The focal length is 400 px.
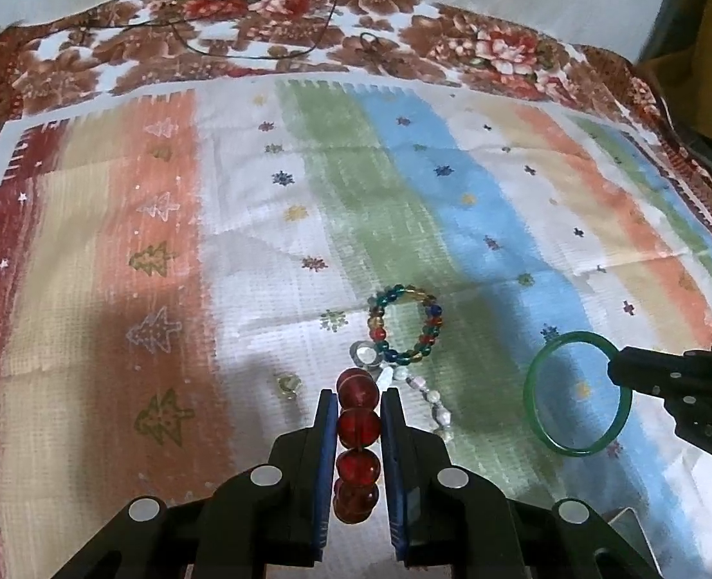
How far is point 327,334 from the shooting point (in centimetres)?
28.8

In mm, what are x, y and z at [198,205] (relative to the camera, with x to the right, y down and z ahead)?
(-147, -79, 343)

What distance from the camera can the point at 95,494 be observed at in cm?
18.0

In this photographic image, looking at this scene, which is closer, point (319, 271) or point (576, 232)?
point (319, 271)

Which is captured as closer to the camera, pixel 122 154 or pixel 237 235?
pixel 237 235

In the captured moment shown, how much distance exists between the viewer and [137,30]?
0.556m

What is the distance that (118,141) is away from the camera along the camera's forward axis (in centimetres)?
38.7

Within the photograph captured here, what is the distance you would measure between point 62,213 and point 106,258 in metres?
0.096

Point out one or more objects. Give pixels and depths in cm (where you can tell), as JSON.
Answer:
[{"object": "striped cloth", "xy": [93, 267], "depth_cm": 27.9}, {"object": "multicoloured bead bracelet", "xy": [406, 325]}, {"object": "black cable", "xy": [334, 9]}, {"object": "red bead bracelet", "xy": [357, 429]}, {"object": "silver ring", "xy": [366, 354]}, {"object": "pale bead bracelet", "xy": [439, 412]}]

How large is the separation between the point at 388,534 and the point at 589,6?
1.436 meters

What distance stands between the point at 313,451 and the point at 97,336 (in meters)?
0.243

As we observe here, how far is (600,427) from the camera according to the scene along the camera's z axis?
27.5cm

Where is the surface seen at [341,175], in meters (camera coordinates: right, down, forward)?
(-0.016, -0.121, 0.408)

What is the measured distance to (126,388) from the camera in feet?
0.748

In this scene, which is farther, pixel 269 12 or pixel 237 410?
pixel 269 12

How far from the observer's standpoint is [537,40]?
79.9 centimetres

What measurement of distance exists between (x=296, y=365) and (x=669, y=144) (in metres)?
1.199

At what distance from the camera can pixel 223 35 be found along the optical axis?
0.595m
